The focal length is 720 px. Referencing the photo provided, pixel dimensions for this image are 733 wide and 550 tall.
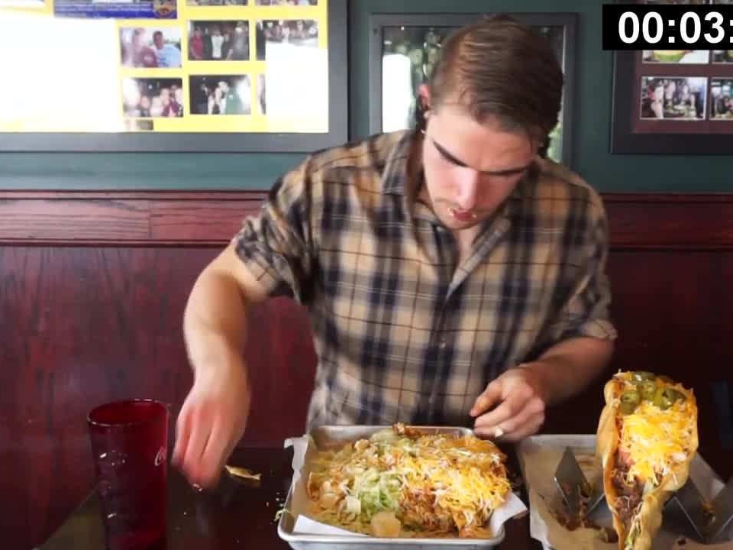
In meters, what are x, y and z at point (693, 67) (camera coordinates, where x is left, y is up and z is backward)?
(-0.96, 0.61, -2.07)

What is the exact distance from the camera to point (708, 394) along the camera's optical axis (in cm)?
221

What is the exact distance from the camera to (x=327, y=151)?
1.63 meters

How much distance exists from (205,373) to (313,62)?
125cm

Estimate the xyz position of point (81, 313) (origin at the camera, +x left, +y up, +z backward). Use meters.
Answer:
(0.89, -0.12, -2.32)

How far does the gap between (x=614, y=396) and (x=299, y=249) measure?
749mm

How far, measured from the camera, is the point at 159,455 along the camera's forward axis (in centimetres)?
101

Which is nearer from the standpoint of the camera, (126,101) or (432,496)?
(432,496)

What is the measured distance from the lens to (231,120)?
218cm

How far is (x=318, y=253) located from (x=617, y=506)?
2.77 feet

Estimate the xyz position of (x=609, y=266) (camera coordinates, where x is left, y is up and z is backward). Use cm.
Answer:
(-74, 3, -217)

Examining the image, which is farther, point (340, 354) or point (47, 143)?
point (47, 143)

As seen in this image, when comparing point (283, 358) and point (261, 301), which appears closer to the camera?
point (261, 301)

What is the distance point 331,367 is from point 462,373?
11.7 inches

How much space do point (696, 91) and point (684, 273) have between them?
54cm

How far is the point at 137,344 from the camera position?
91.1 inches

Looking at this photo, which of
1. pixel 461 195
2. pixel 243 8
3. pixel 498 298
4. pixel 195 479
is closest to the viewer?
pixel 195 479

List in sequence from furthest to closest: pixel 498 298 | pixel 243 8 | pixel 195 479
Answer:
pixel 243 8 → pixel 498 298 → pixel 195 479

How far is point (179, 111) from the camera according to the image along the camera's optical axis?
2188 mm

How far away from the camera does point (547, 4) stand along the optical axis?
2.08 meters

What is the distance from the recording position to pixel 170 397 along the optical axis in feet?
7.68

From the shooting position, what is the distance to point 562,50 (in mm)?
2075

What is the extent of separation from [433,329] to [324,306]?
25 centimetres
